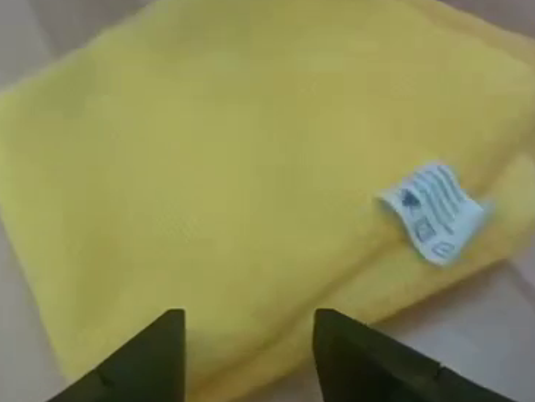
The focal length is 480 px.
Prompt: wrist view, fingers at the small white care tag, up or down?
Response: up

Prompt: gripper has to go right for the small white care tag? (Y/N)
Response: Y

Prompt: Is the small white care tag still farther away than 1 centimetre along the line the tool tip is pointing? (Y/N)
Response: Y

